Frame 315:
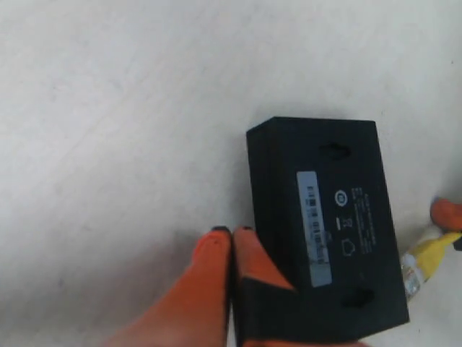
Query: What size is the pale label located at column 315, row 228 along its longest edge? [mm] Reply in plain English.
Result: Around 37 millimetres, longest side.
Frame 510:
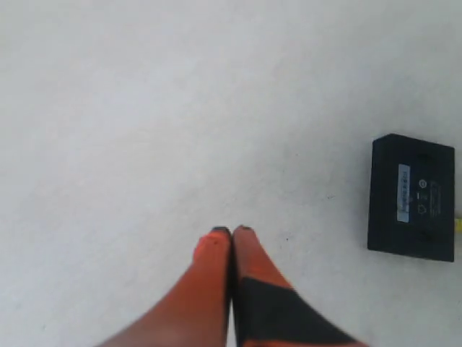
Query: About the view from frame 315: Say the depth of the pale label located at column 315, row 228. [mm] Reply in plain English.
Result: It's 119 millimetres away.
